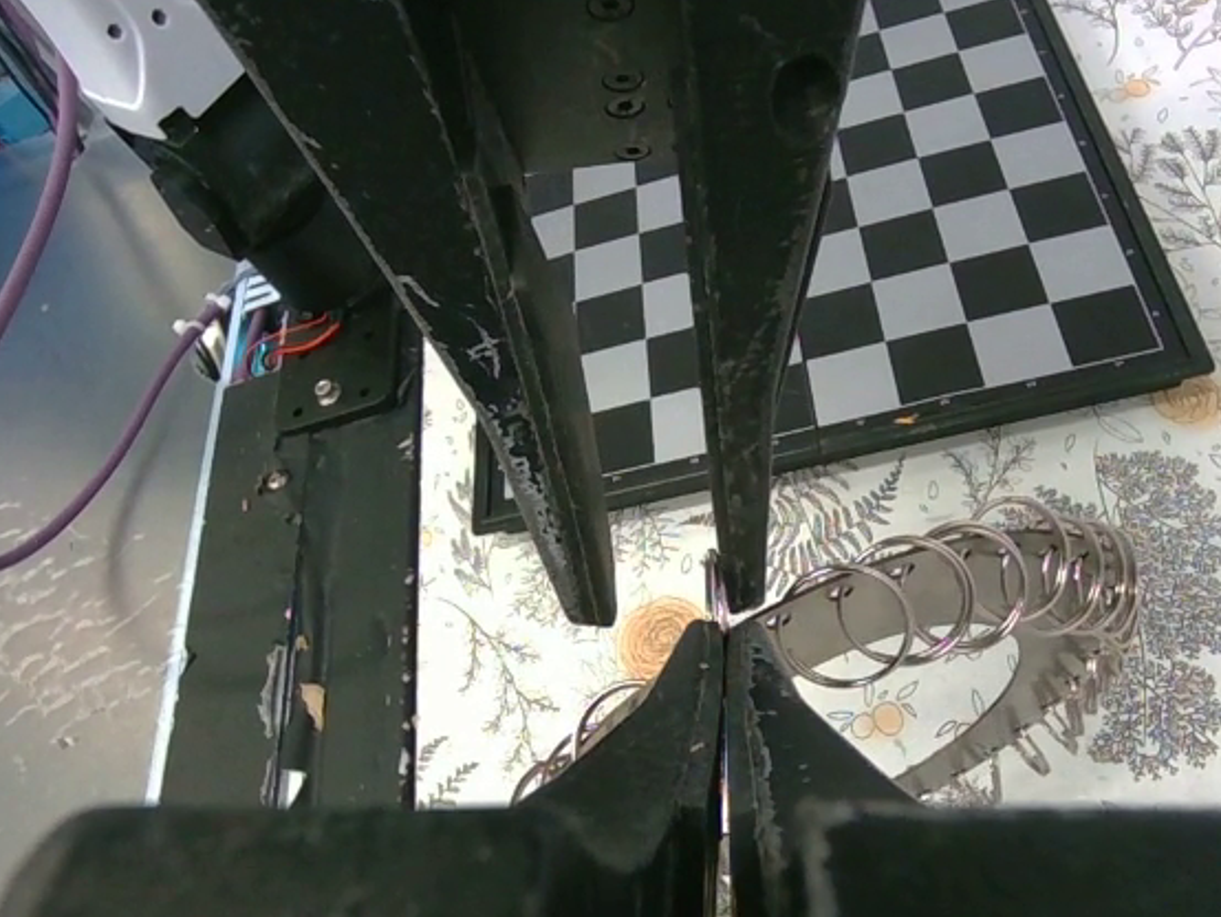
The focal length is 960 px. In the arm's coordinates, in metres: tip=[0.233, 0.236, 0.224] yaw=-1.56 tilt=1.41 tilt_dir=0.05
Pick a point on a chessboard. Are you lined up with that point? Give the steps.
Chessboard: at (992, 314)
Spot straight below the gripper: (886, 884)
Error right in the picture ≈ 0.066 m
Error up in the picture ≈ 0.226 m
Picture right, in the arm's axes = (cos(yaw), sin(yaw)) = (cos(-1.56), sin(-1.56)) = (0.011, -1.000)
Picture up, in the arm's axes = (-sin(yaw), cos(yaw)) = (1.000, 0.011)
Move = error right * picture right + error up * picture up = 0.066 * (0.011, -1.000) + 0.226 * (1.000, 0.011) = (0.227, -0.064) m
Target = tip + move = (0.233, 0.236) + (0.227, -0.064) = (0.460, 0.172) m
Length of the move = sqrt(0.227^2 + (-0.064)^2) = 0.236 m
Lined up (within 0.02 m)? 0.236 >= 0.02, so no
